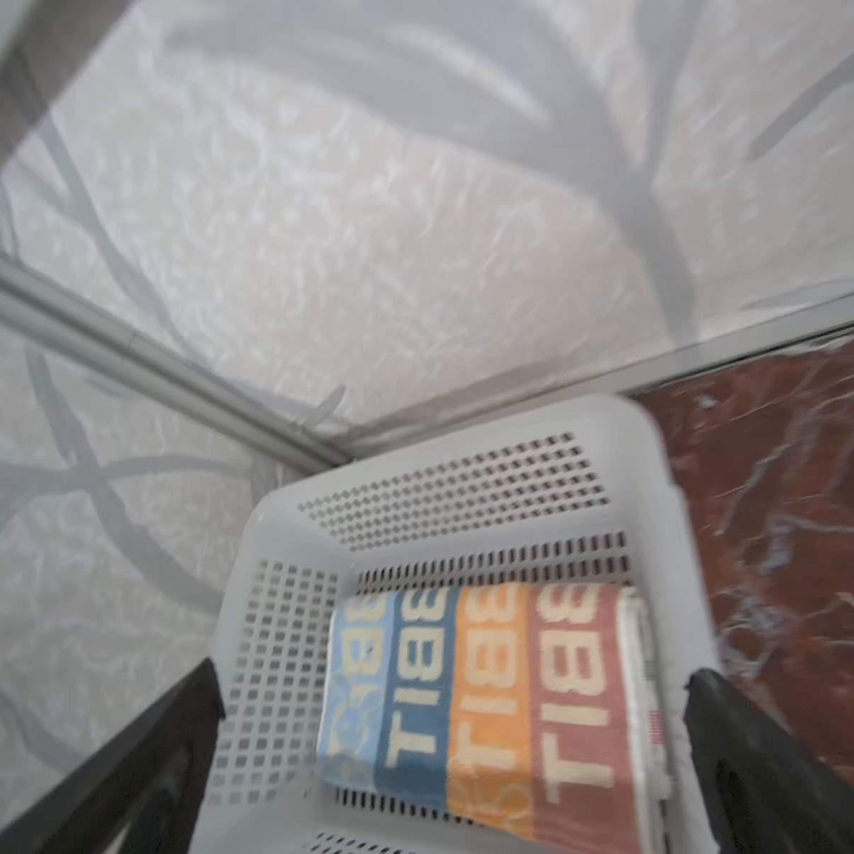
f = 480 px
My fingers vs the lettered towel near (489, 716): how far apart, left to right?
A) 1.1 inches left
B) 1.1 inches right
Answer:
B
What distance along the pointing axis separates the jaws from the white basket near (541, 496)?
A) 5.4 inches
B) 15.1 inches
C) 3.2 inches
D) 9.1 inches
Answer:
D
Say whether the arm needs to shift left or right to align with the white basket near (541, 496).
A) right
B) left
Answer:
A
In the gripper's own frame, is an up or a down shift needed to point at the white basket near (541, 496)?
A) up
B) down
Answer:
B
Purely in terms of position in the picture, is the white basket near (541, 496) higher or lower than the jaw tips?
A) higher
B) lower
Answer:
A
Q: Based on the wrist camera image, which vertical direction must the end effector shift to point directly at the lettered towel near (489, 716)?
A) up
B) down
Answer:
B
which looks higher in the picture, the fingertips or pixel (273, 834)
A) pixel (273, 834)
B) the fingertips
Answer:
B
